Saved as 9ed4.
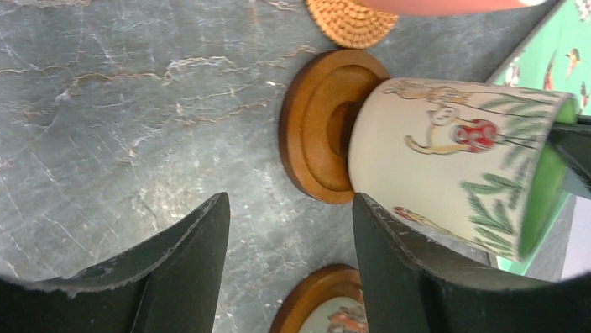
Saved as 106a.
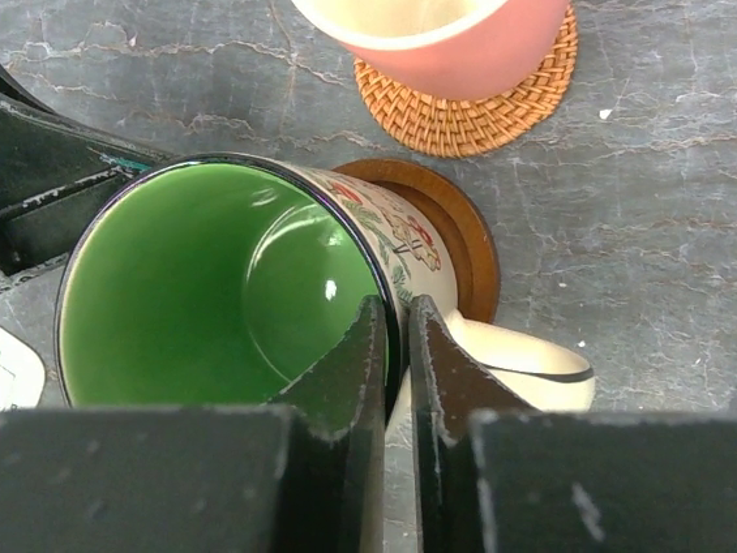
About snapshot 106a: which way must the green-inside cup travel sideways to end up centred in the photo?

right

